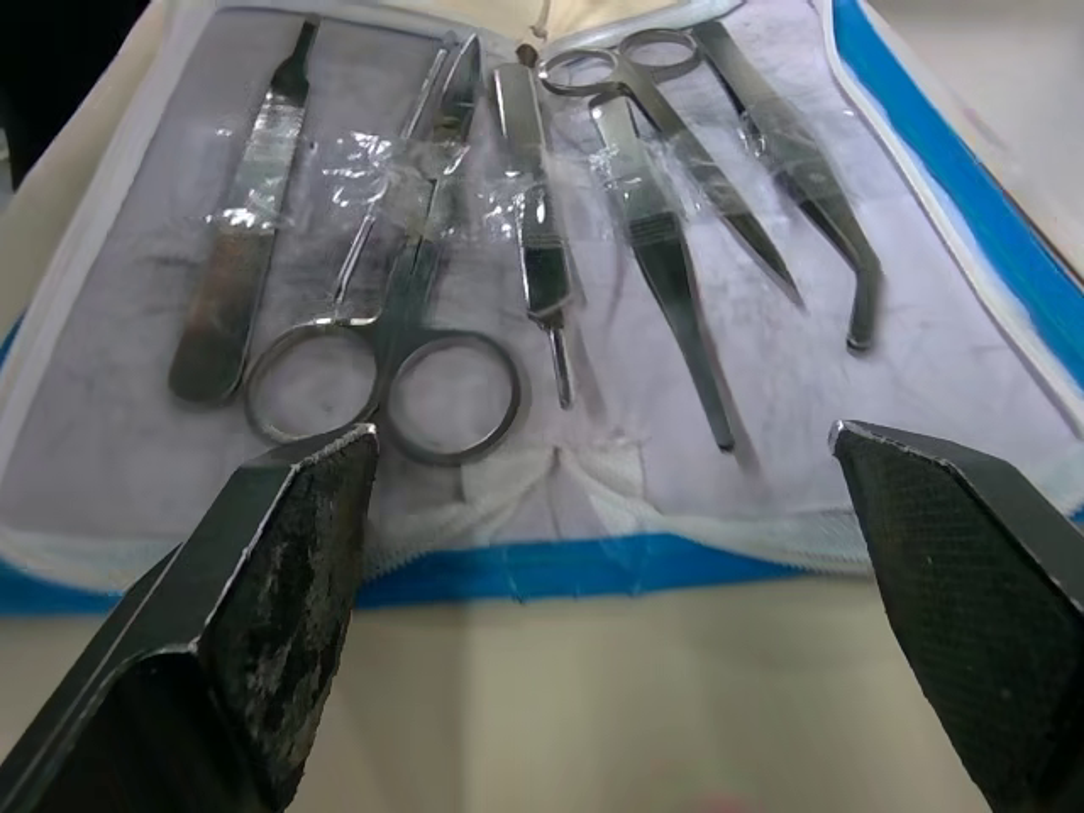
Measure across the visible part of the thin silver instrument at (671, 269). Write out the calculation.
True size ~ 1.0 cm
Opposite edges: (646, 280), (692, 262)
Size in pixels = sqrt((692 - 646)**2 + (280 - 262)**2) = 49 px
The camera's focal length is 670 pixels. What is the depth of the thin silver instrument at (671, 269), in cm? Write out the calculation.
Distance = focal length * true size / size in pixels = 670 * 1.0 / 49 = 13.7 cm
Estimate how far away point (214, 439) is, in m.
0.106
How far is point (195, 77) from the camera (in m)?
0.164
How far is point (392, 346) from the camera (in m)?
0.119
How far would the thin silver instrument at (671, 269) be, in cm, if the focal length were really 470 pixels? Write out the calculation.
Distance = focal length * true size / size in pixels = 470 * 1.0 / 49 = 9.6 cm
